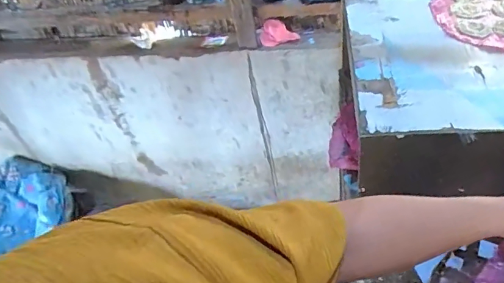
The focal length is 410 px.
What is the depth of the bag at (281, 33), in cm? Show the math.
Edges: (259, 36), (300, 36)
Physical size ≈ 13.3 cm
Apparent size = 300 - 259 = 41 px
Distance from the camera = focal length × physical size / apparent size = 410 × 13.3 / 41 = 133.0 cm
